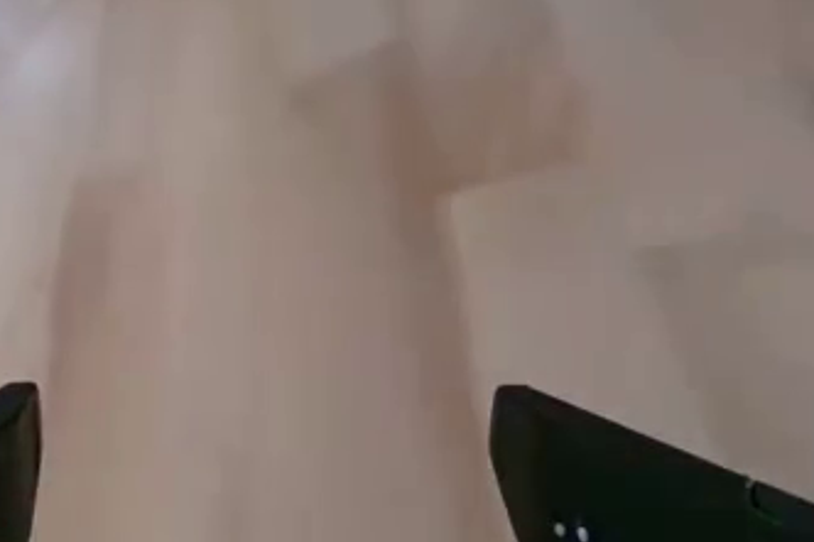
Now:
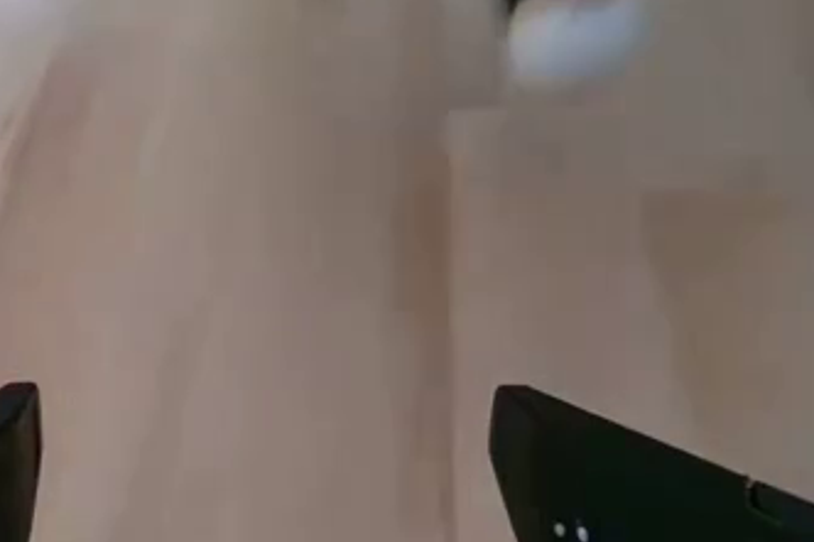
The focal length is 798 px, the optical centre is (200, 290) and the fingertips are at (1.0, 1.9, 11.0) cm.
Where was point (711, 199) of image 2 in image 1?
[713, 238]
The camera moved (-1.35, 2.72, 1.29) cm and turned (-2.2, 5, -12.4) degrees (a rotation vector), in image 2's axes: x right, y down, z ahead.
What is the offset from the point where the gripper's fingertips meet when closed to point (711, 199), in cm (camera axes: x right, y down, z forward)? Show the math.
Same point in image 1: (713, 238)
Lens distortion: small
Corrected for the turn = (713, 238) rotated by (2.2, -5, 12.4) degrees = (623, 310)
Shift in y = 310 − 199 = 111 px
Pixels from centre = 310 − 290 = 20 px
Depth = (focal length × move down − pixels from centre × move ahead) / shift = (798 × 2.72 − 20 × 1.29) / 111 = (2170.56 − 25.8) / 111 = 2144.76 / 111 = 19.3 cm
Right of the camera = (x − centre x) × depth / focal length = (711 − 200) × 19.3 / 798 = 12.4 cm
Down from the camera = (y − centre y) × depth / focal length = (199 − 290) × 19.3 / 798 = -2.2 cm
Offset = (right, down, depth) − fingertips = (12.4, -2.2, 19.3) − (1.0, 1.9, 11.0) = (11.4, -4.1, 8.3) cm
Between the fingers? no
